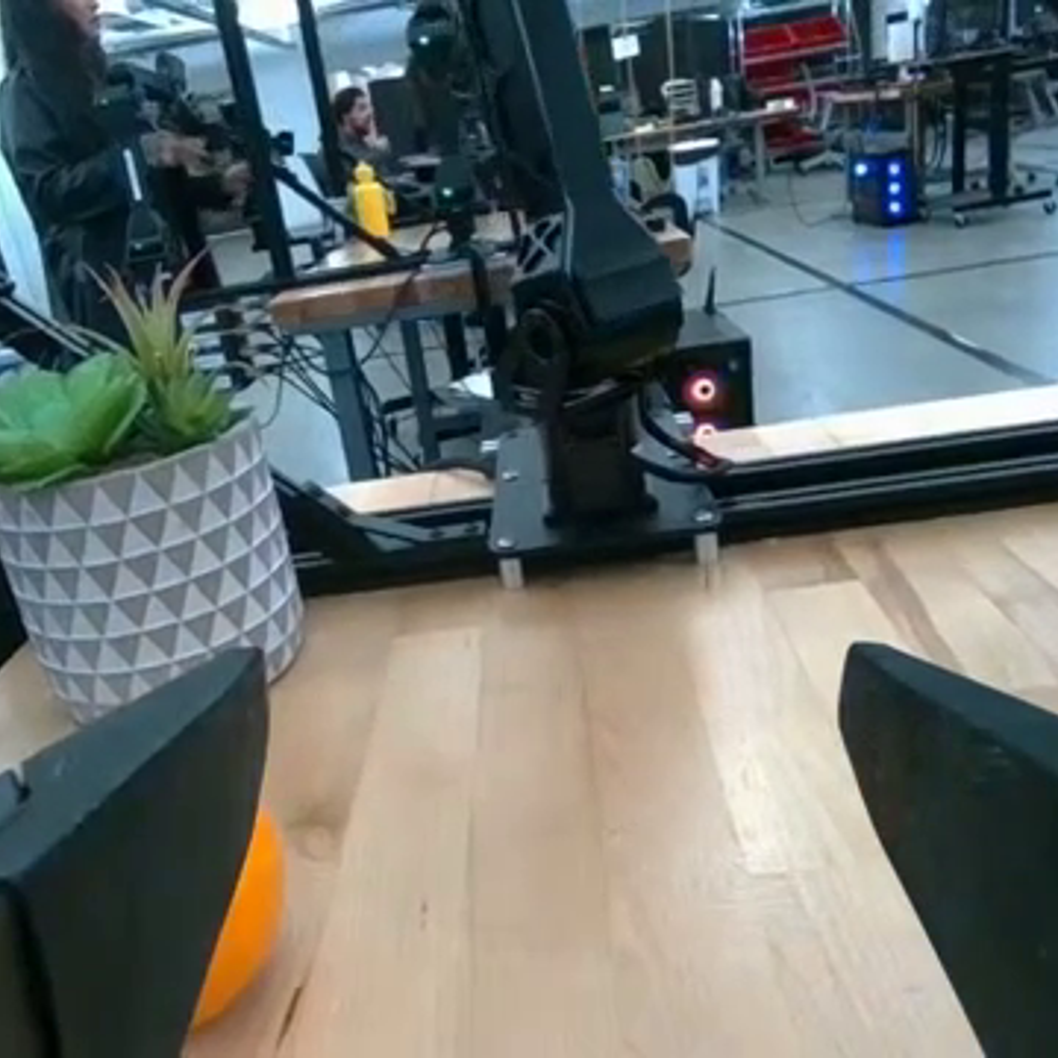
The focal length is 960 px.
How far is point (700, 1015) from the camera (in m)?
0.262
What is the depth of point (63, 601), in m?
0.416
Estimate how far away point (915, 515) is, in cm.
51.9
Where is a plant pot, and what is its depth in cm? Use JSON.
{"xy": [145, 556], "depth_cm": 40.9}
